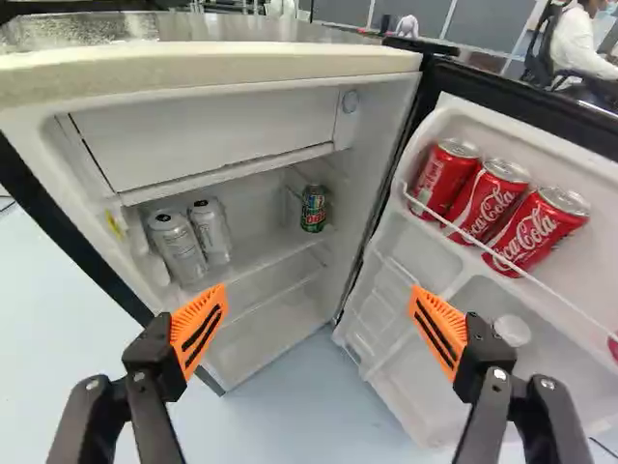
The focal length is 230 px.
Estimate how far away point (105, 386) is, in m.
0.100
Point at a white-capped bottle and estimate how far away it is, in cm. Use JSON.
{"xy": [512, 332], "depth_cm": 30.7}
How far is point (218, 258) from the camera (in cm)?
48.7
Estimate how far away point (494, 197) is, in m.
0.257
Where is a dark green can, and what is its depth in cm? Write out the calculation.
Location: (314, 207)
Edge pixels: (313, 185), (313, 232)
Apparent size = 232 - 185 = 47 px
True size ≈ 11.9 cm
Depth = focal length · true size / apparent size = 230 · 11.9 / 47 = 58.2 cm
